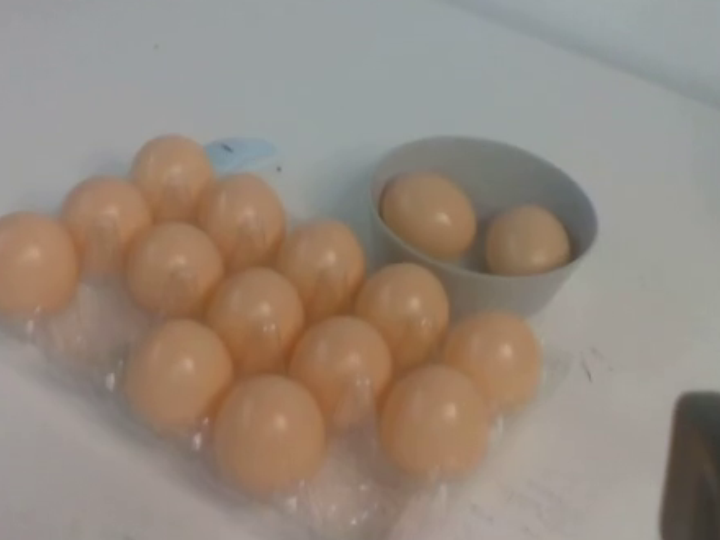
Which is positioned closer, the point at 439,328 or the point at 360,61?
the point at 439,328

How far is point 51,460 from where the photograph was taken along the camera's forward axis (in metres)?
0.415

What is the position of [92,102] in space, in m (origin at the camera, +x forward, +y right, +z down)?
(0.620, -0.167, -0.105)

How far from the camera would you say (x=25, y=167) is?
1.845ft

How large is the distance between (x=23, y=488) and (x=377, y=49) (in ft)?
1.383

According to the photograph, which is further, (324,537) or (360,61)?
(360,61)

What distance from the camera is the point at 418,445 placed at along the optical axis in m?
0.387

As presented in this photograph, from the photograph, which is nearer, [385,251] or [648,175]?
[385,251]

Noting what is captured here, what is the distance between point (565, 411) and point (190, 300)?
181 mm

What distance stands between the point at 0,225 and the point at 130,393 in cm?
11.0

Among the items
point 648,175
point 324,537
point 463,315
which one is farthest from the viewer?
point 648,175

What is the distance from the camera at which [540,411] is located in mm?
462

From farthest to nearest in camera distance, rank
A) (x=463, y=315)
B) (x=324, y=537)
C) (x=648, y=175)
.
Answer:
(x=648, y=175) → (x=463, y=315) → (x=324, y=537)

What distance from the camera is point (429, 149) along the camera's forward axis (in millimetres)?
550

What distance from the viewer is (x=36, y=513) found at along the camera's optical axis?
395 mm

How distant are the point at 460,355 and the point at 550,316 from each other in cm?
10.4

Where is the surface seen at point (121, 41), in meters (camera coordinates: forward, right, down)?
(0.681, -0.163, -0.157)

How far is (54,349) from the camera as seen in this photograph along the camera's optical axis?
0.452 metres

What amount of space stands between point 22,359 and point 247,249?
4.48 inches

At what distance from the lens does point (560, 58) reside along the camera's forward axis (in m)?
0.727

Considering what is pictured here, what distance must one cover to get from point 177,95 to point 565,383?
0.316 meters

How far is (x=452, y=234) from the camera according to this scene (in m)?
0.508

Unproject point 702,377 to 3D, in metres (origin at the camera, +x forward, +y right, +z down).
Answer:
(0.491, 0.170, 0.053)
